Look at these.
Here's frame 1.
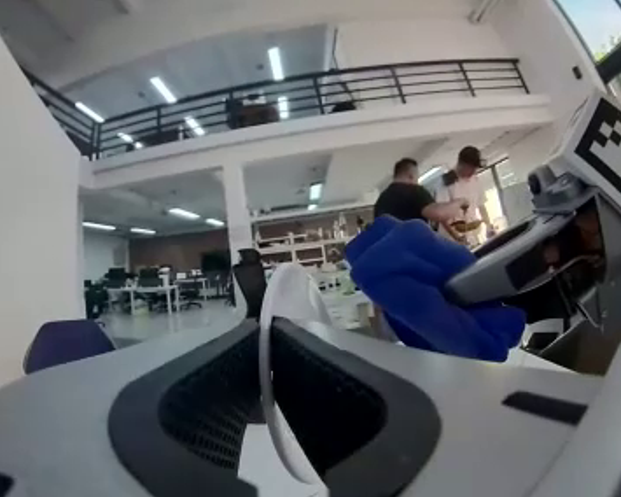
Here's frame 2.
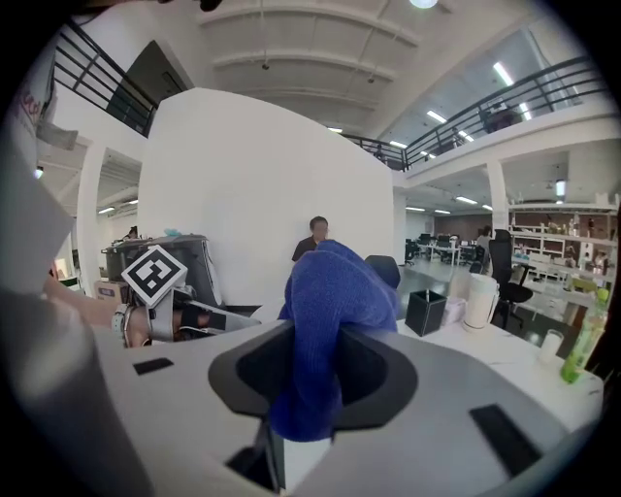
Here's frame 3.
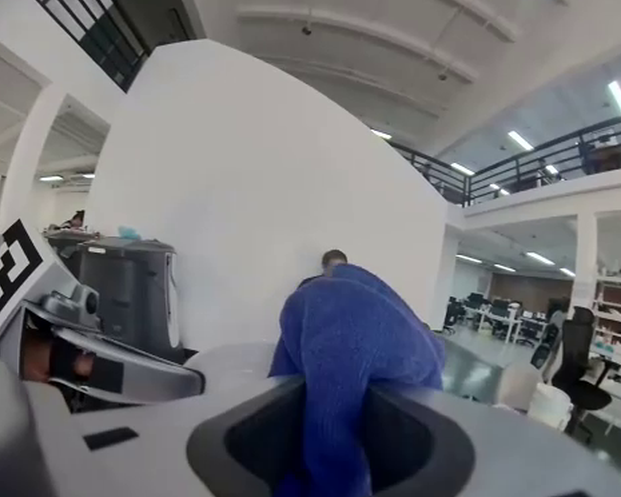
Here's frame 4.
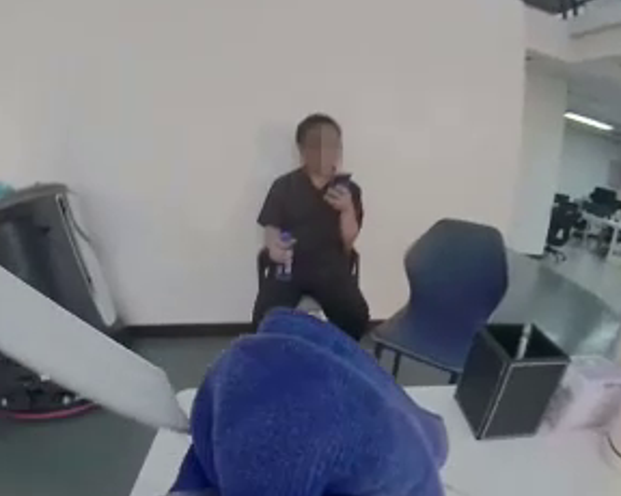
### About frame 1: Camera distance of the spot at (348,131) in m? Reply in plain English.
The camera is 3.44 m from the spot at (348,131).

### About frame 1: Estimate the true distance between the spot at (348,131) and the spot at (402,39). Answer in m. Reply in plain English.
Somewhere around 2.44 m.

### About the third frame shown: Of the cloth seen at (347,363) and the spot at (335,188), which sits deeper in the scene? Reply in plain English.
The spot at (335,188) is farther.

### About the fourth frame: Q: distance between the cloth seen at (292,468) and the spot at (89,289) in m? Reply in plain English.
Roughly 1.76 m in a straight line.

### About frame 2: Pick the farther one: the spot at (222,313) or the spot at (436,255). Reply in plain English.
That would be the spot at (436,255).

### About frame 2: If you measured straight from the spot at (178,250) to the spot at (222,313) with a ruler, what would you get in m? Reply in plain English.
Best guess: 1.26 m.

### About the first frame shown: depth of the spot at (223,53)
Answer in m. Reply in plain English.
About 4.39 m from the camera.

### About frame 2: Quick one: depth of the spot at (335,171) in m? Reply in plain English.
Approximately 1.75 m.

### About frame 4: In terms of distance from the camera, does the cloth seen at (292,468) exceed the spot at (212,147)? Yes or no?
No

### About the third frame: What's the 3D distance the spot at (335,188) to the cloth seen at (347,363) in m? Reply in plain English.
~1.79 m

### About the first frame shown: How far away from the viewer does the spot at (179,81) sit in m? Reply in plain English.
4.90 m or so.

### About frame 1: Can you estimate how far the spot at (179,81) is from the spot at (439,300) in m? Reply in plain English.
roughly 6.90 m

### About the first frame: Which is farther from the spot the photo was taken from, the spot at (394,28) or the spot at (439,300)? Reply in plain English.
The farther one is the spot at (394,28).

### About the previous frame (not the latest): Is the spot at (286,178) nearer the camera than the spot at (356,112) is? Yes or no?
Yes

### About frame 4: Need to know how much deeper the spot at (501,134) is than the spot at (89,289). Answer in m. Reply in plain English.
by 0.38 m

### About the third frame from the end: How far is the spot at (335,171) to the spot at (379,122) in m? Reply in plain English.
My estimate is 4.98 m.

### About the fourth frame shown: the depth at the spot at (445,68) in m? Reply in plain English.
Its depth is about 1.67 m.

